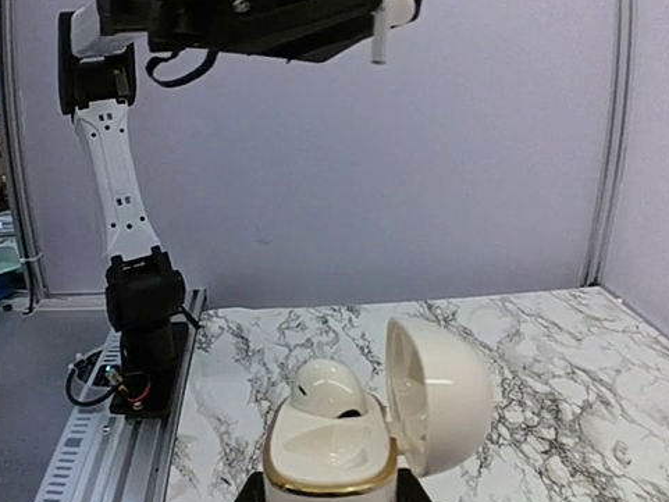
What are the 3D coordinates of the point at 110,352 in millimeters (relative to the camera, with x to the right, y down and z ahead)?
(-299, 136, 584)

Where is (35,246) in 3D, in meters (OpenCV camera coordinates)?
(-0.492, -0.007, 0.684)

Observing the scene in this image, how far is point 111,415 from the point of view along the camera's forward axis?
46.8cm

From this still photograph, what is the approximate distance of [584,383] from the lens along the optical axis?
1.760ft

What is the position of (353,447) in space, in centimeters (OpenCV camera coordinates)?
(0.3, 3.2, 7.5)

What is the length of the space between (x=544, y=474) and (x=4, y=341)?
28.15 inches

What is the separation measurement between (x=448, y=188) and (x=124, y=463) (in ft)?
2.02

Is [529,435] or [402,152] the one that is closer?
[529,435]

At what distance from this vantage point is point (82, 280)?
2.366 feet

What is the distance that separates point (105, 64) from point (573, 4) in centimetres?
73.6

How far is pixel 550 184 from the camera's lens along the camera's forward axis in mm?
792

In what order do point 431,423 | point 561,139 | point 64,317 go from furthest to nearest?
1. point 561,139
2. point 64,317
3. point 431,423

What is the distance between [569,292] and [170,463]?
27.27 inches

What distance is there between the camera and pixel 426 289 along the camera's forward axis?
822mm

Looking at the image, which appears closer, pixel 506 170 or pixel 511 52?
pixel 511 52

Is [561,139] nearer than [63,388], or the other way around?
[63,388]

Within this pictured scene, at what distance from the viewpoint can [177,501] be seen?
1.211 feet

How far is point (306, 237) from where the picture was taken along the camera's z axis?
2.490ft

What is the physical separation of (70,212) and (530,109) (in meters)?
0.77

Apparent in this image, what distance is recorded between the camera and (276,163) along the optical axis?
71.0 cm

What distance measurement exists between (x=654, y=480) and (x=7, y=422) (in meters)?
0.70

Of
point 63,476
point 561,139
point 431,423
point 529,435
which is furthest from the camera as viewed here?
point 561,139

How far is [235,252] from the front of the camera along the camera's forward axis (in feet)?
2.46
